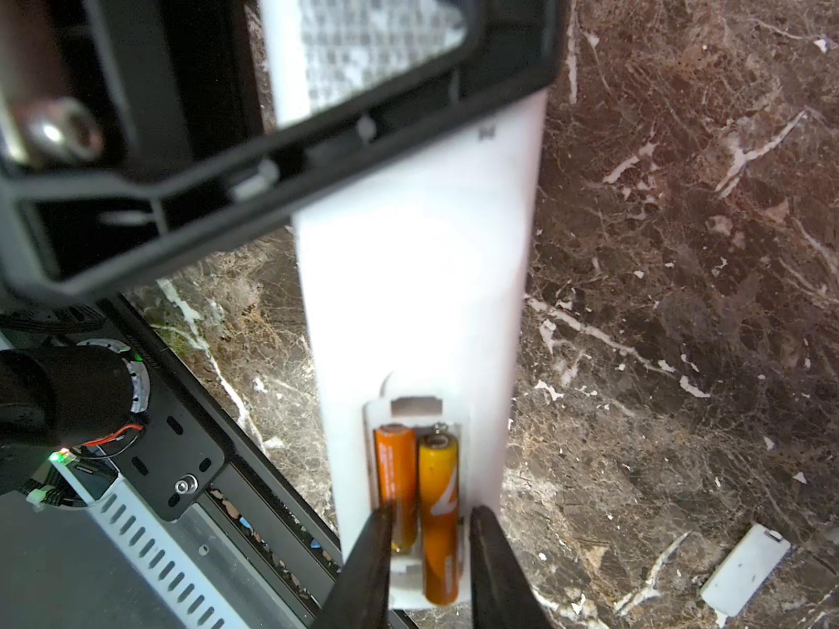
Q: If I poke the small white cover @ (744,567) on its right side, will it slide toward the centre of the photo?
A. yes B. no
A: A
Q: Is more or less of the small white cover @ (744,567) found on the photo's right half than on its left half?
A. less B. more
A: B
